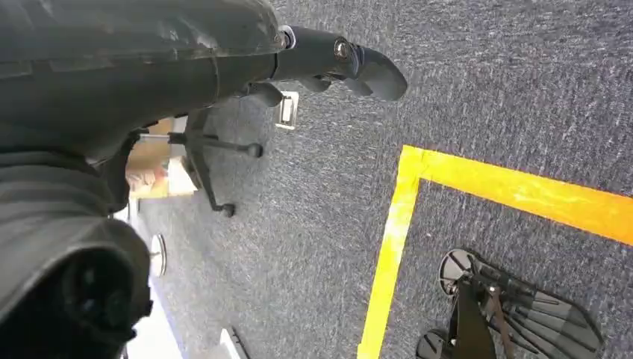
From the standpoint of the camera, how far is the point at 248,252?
4.630ft

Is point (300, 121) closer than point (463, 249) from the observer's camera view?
No

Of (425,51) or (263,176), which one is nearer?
(425,51)

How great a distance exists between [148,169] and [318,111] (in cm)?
117.6

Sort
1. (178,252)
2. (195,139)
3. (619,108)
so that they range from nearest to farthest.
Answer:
(619,108) < (195,139) < (178,252)

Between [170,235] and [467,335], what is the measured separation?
2.402 meters

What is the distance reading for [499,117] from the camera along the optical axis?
58.4 centimetres

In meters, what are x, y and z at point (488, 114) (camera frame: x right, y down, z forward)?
(0.314, -0.125, 0.599)

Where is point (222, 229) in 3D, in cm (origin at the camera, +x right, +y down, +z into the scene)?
(-49.9, 24.2, 160.7)

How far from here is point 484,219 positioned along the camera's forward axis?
2.025ft

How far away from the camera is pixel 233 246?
5.011ft

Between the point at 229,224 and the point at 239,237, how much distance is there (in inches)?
4.55

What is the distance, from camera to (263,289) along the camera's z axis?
1332mm

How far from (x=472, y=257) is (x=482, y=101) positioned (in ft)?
0.995

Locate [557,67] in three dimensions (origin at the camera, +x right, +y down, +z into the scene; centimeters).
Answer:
(38.2, -18.4, 51.2)

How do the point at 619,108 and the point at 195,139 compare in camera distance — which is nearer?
the point at 619,108

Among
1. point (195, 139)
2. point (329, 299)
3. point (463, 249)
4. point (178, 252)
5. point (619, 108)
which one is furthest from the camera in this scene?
point (178, 252)

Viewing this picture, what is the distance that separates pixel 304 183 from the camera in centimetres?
106.1

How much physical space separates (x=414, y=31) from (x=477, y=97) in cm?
21.7

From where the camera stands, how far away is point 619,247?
0.468m

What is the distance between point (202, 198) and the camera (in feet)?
5.867

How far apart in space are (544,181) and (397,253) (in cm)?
36.3

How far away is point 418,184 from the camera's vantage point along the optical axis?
0.728 metres
